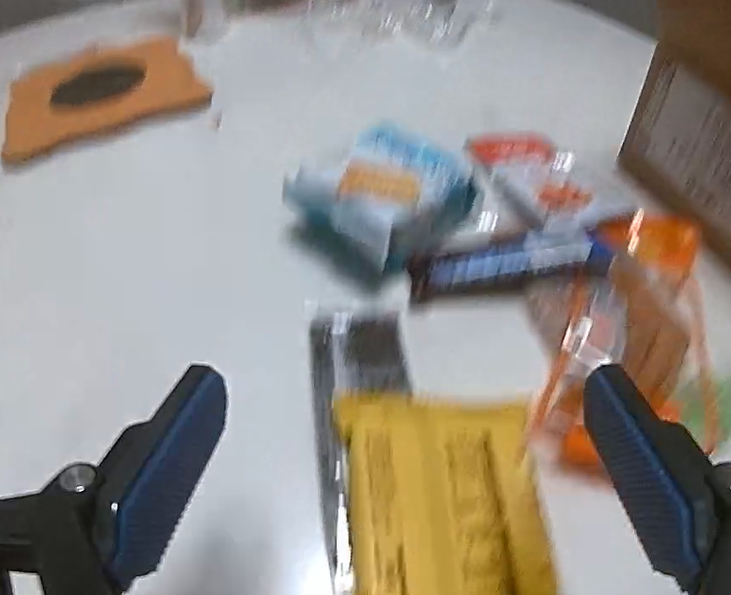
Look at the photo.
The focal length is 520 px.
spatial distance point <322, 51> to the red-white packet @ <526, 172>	9.8 in
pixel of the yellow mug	not in this picture
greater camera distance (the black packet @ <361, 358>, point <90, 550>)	the black packet @ <361, 358>
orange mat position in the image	<103, 97>
